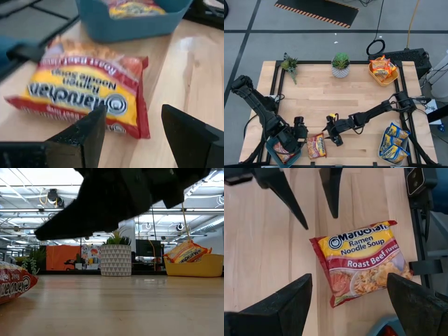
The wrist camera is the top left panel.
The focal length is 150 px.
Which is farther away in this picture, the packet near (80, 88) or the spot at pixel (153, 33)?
the spot at pixel (153, 33)
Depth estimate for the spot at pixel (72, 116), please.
approximately 14.9 cm
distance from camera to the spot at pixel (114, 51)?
approximately 25.5 cm
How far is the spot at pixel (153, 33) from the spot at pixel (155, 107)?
approximately 15.3 cm
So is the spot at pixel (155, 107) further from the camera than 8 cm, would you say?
yes
